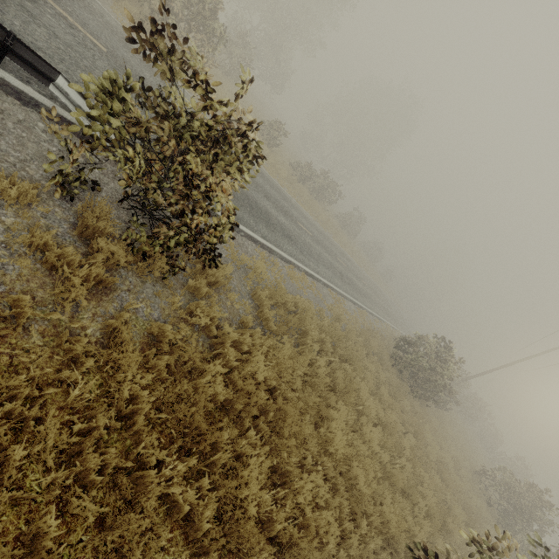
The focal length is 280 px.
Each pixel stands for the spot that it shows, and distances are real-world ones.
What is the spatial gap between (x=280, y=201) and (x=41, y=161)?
11148mm

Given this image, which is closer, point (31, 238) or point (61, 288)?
point (61, 288)

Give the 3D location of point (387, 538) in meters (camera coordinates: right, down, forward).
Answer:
(2.35, 5.64, 6.09)

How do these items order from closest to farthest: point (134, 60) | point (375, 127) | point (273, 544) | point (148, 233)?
point (273, 544) → point (148, 233) → point (134, 60) → point (375, 127)

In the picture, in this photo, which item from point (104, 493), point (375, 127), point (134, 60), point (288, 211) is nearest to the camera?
point (104, 493)

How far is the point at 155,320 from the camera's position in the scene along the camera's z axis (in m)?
4.18

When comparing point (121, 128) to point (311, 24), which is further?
point (311, 24)

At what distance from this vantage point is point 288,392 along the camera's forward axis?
5.70m

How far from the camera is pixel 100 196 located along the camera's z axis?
4.54m

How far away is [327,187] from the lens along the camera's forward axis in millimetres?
27047

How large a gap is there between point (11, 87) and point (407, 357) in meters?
16.9

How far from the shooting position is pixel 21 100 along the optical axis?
13.7 feet

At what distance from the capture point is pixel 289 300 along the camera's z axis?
26.1ft

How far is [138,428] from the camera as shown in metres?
3.18

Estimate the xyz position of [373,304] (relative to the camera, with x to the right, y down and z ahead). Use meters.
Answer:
(7.61, 2.02, 22.66)

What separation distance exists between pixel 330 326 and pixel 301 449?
5097 millimetres

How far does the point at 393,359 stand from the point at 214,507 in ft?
50.4

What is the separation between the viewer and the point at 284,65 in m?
31.3

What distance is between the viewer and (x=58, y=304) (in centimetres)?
318

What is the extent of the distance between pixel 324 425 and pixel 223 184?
213 inches

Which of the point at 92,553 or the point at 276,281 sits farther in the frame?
the point at 276,281

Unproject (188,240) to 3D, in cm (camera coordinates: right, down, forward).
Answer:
(-120, -51, 368)
